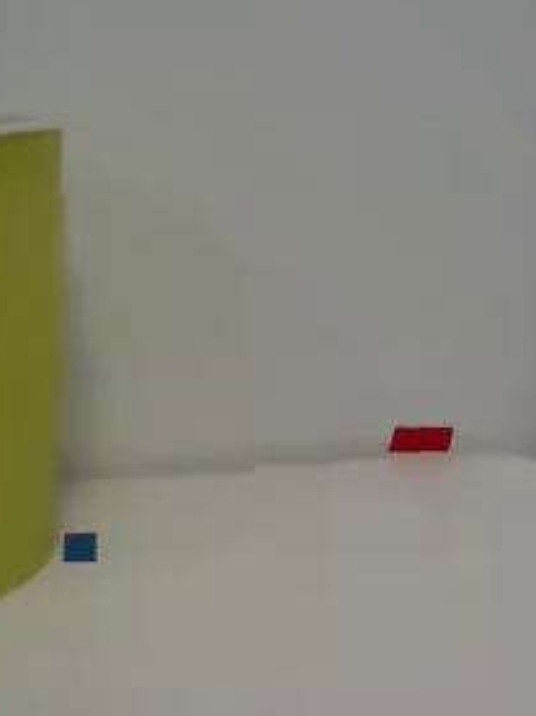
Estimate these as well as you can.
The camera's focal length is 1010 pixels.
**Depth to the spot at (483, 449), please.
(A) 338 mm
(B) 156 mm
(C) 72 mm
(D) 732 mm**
D

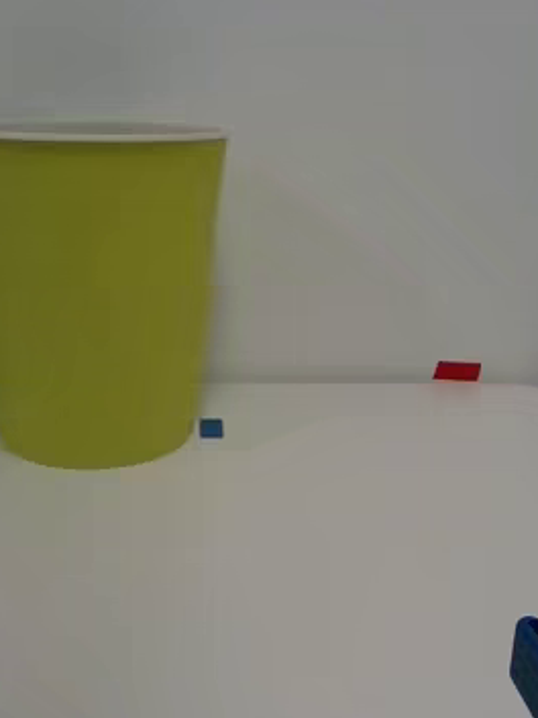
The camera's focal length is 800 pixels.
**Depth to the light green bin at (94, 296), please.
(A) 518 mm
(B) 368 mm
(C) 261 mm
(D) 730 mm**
A

